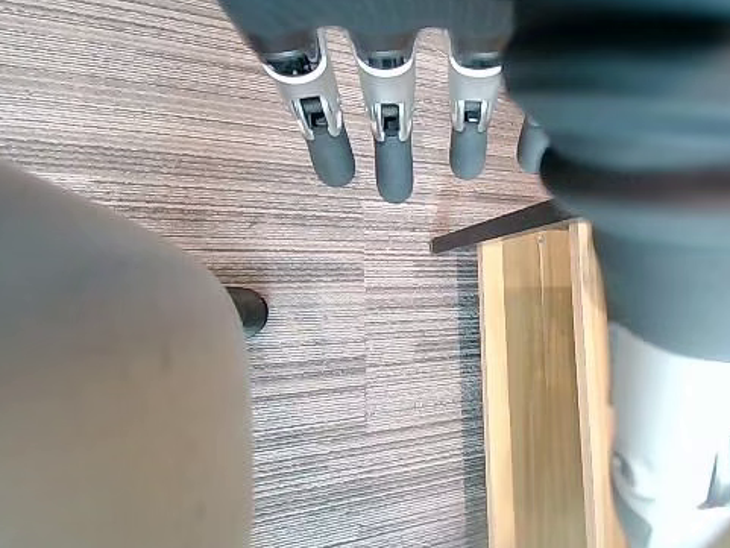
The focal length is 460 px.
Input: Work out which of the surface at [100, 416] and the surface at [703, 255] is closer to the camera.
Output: surface at [703, 255]
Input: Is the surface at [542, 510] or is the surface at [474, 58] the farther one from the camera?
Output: surface at [542, 510]
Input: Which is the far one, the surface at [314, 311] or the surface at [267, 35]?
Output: surface at [314, 311]
